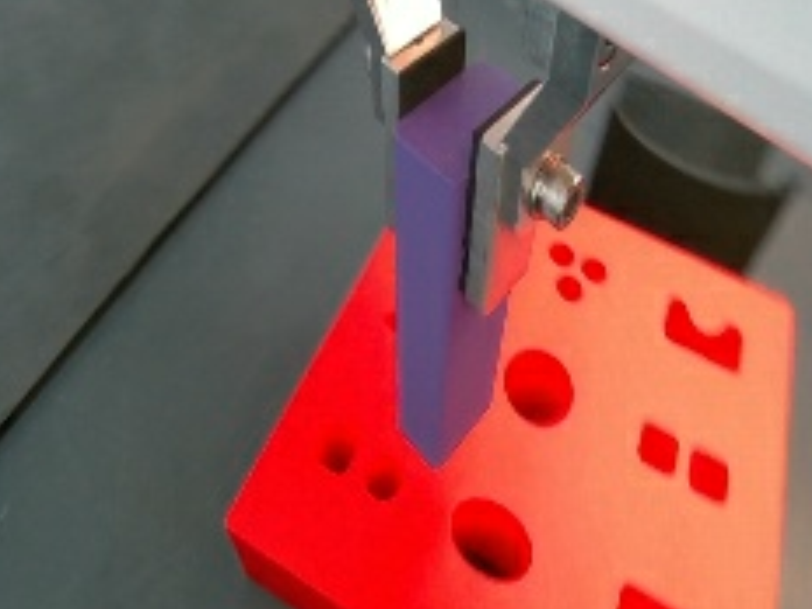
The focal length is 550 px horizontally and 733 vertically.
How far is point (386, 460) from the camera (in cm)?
26.1
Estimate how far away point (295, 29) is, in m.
0.472
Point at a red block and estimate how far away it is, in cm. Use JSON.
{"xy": [586, 586], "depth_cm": 23.7}
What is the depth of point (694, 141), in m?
0.428
